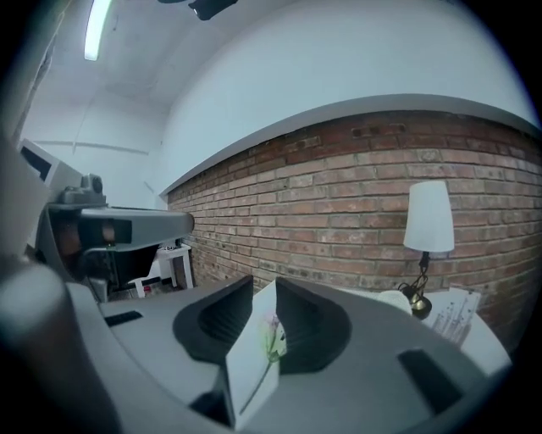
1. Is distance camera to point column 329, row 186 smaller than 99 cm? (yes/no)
yes
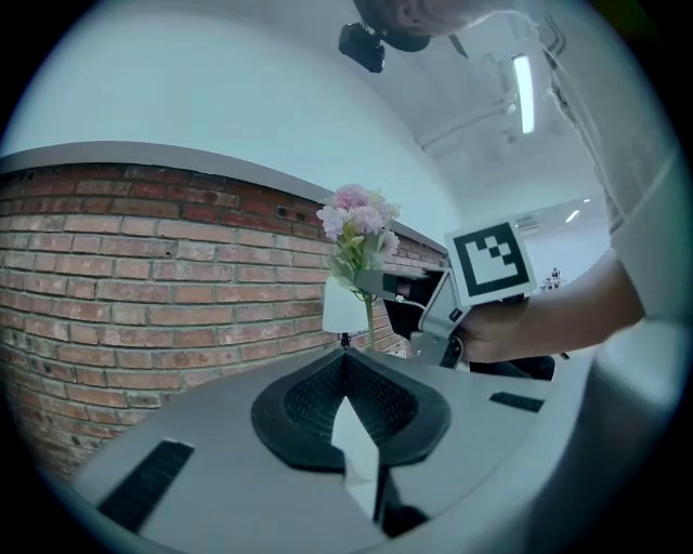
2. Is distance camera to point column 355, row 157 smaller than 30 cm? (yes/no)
no
